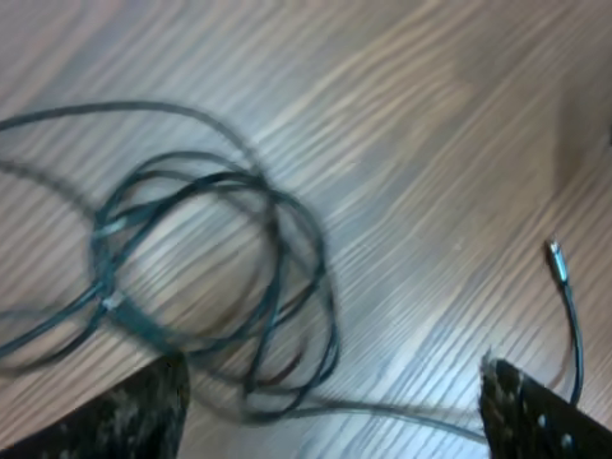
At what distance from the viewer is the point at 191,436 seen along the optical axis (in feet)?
0.841

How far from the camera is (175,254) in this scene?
0.836 feet

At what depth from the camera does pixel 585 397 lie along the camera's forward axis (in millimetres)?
285

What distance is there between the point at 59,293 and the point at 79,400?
6.3 cm

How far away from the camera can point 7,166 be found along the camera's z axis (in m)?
0.245

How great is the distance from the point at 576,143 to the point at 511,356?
0.527ft

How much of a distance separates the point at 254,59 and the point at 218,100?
34 millimetres

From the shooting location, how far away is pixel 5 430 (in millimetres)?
245

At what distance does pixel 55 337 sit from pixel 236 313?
0.333 feet

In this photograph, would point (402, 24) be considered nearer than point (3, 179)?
No

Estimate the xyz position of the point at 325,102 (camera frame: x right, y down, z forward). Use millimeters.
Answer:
(13, -81, 264)

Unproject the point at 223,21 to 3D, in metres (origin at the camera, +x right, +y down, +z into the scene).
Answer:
(-0.050, -0.127, 0.257)

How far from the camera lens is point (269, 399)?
0.857 ft

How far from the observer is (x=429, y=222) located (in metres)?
0.272

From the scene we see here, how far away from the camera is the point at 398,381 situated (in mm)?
270

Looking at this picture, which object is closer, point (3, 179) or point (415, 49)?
point (3, 179)
